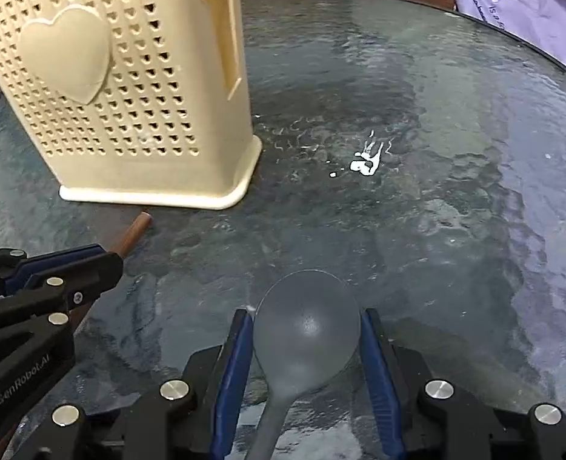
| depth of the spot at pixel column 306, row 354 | 12.2 centimetres |
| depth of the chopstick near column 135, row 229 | 18.9 centimetres |
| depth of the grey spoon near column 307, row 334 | 12.6 centimetres |
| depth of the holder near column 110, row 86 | 14.7 centimetres |
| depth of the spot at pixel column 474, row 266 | 15.9 centimetres |
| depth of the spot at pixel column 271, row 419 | 11.2 centimetres |
